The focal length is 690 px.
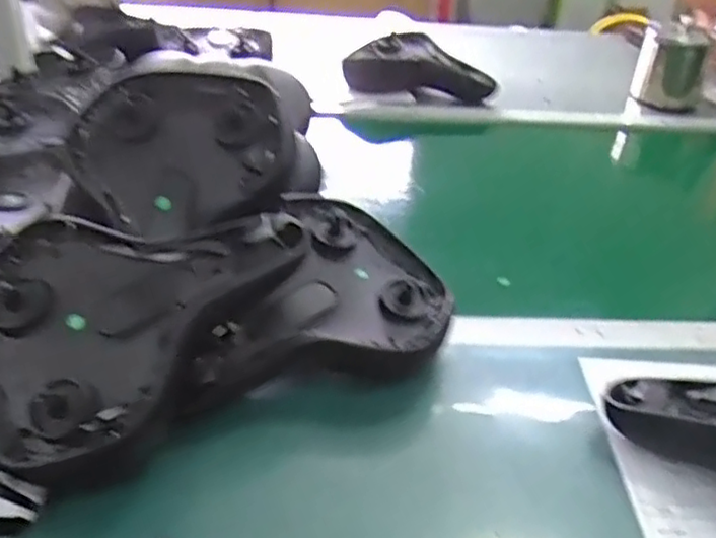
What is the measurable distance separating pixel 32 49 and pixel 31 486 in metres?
0.85

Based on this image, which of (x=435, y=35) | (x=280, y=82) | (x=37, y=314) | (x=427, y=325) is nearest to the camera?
(x=37, y=314)

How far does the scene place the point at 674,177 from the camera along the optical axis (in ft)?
3.94

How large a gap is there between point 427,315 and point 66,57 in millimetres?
842

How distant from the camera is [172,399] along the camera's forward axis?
44.5 cm

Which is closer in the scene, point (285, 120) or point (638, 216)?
point (285, 120)

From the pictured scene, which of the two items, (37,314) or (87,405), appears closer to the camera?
(87,405)

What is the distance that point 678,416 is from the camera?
1.606ft

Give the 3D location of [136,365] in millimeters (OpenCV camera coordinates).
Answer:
(-148, 65, 460)

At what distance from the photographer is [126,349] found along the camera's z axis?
0.47 meters

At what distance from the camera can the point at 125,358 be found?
468mm

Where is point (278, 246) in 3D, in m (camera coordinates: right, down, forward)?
(-0.059, -0.017, 0.511)

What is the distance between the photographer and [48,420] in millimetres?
442

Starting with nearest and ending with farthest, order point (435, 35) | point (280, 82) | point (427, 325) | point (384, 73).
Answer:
point (427, 325) < point (280, 82) < point (384, 73) < point (435, 35)

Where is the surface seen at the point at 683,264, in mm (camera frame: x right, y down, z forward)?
(603, -8, 1274)

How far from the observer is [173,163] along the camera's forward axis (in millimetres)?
570

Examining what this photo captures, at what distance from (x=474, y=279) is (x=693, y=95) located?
1.623 ft

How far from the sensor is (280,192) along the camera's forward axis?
1.895ft

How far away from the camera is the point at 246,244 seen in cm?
51.0

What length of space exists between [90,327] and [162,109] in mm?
200

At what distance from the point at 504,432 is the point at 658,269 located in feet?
3.07

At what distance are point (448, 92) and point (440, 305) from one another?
64.2 cm

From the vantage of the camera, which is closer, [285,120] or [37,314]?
[37,314]
